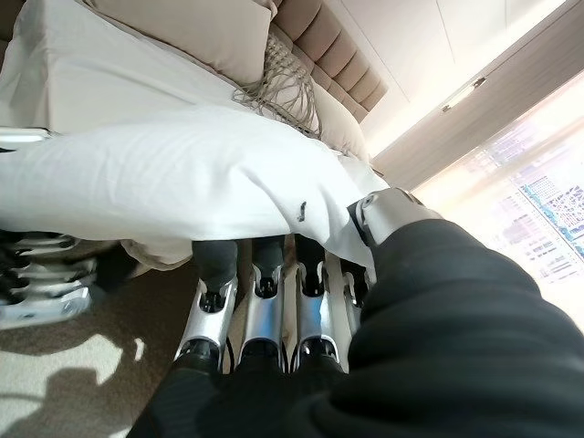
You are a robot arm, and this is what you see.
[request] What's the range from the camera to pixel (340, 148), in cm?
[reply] 146.5 cm
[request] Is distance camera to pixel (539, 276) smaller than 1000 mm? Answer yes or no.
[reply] no
